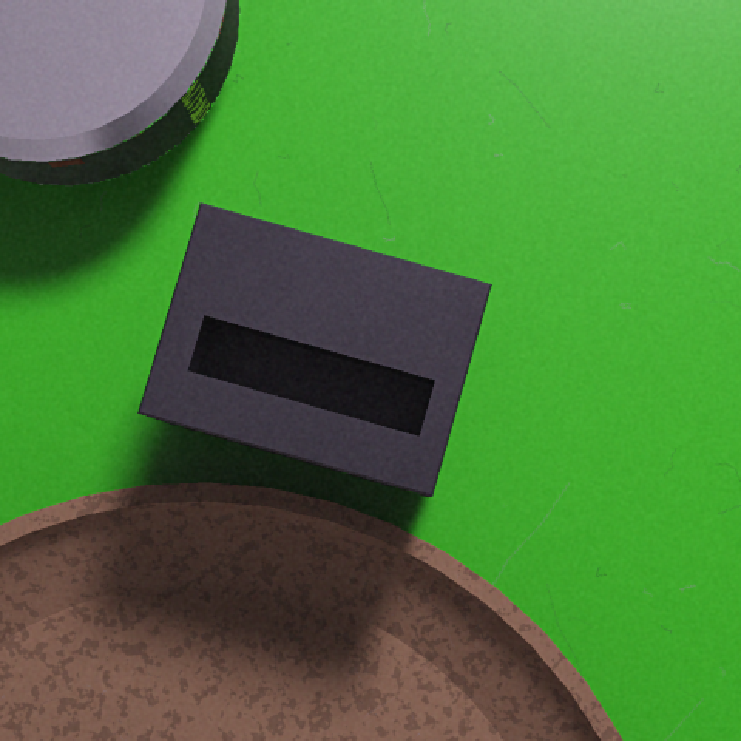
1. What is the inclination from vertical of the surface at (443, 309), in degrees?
Around 90 deg.
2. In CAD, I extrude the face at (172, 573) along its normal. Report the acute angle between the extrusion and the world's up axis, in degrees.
Around 23 deg.
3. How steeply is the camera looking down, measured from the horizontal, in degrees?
Around 85 deg.
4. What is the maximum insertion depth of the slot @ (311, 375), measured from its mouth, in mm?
Around 14 mm.
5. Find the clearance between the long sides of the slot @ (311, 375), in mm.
Around 12 mm.
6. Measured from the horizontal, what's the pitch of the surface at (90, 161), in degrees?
Around 89 deg.
